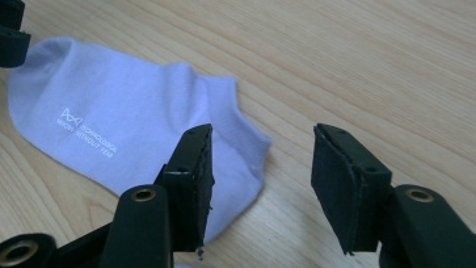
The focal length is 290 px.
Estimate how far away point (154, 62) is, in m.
0.192
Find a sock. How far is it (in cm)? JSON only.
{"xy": [105, 107], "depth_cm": 17.3}
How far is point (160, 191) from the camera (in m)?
0.069
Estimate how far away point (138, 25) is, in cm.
21.5
